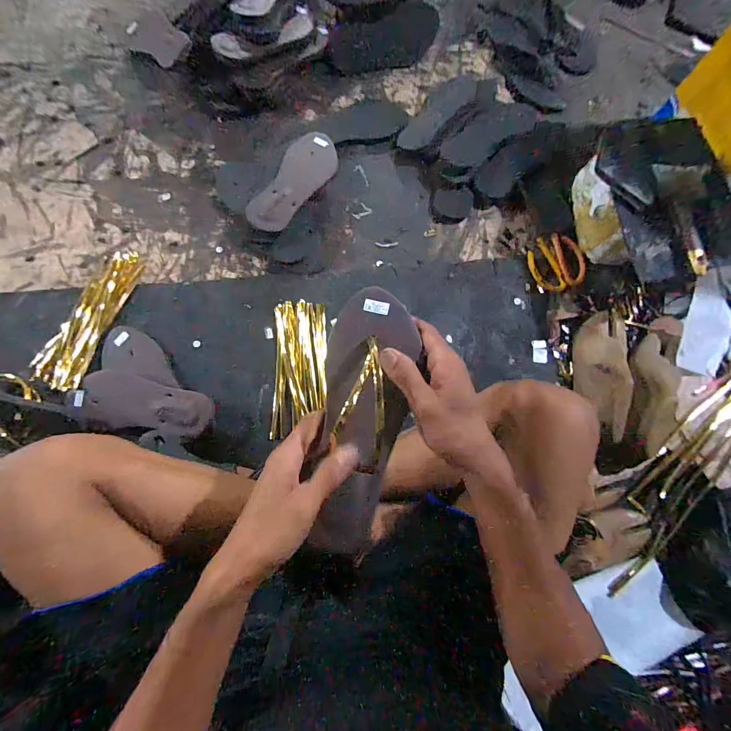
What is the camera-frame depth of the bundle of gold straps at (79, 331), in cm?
59.3
